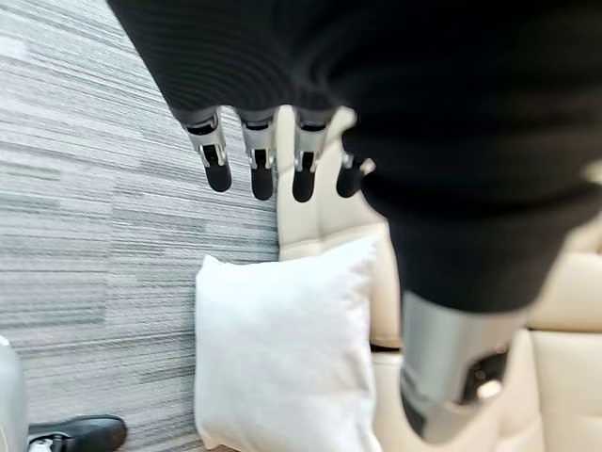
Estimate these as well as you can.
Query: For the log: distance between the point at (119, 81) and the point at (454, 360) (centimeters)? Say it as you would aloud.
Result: seventy-nine centimetres
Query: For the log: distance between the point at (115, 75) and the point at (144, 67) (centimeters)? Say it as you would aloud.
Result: seven centimetres
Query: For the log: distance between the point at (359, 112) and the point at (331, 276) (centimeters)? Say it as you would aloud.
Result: forty-one centimetres
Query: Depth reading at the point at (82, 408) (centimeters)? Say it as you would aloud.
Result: fifty-one centimetres
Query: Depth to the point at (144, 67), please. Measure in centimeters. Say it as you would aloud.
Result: sixty-five centimetres
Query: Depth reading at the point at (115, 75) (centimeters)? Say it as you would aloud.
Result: sixty-two centimetres
